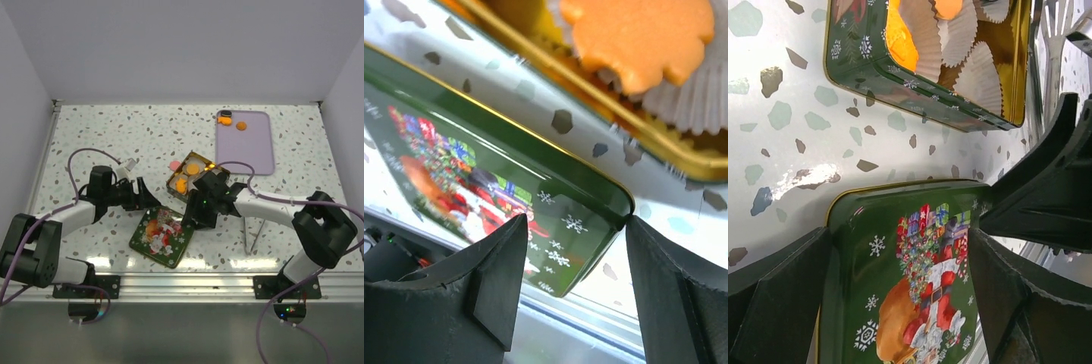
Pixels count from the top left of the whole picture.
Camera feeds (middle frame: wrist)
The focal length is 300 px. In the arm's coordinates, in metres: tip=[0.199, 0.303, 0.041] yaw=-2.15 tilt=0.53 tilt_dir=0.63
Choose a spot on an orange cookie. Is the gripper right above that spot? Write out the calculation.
Orange cookie: pixel (641, 35)
Going straight down, the gripper lands at: (575, 222)
Error right in the picture ≈ 0.024 m
Error up in the picture ≈ 0.090 m
Picture right, in the arm's axes = (cos(yaw), sin(yaw)) = (cos(-2.15), sin(-2.15)) = (-0.547, -0.837)
Picture up, in the arm's axes = (-sin(yaw), cos(yaw)) = (0.837, -0.547)
Move = error right × picture right + error up × picture up = 0.024 × (-0.547, -0.837) + 0.090 × (0.837, -0.547) = (0.062, -0.069) m
Target = tip + move = (0.199, 0.303) + (0.062, -0.069) = (0.261, 0.234) m
Distance to move = √(0.062² + (-0.069)²) = 0.093 m
Lined up (within 0.02 m)? 0.093 ≥ 0.02, so no
